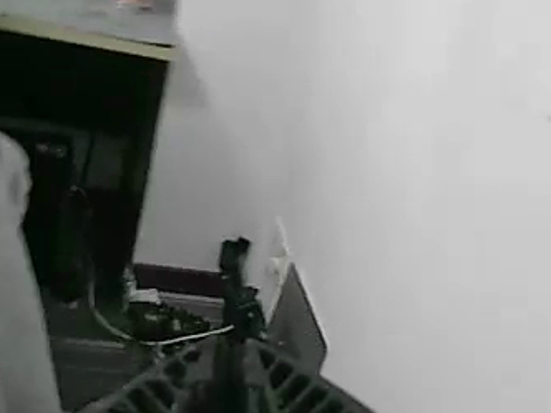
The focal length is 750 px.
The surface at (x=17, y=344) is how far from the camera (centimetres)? The camera is 69.9 cm from the surface at (x=17, y=344).
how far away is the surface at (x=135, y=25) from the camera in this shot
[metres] 1.385 m, roughly.
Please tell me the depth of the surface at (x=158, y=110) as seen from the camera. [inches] Approximately 67.4 in.
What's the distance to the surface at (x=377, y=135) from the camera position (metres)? Estimated at 1.178 m.
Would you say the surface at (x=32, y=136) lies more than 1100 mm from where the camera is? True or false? true
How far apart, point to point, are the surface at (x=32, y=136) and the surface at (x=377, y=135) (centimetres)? My estimate is 83.7 cm.
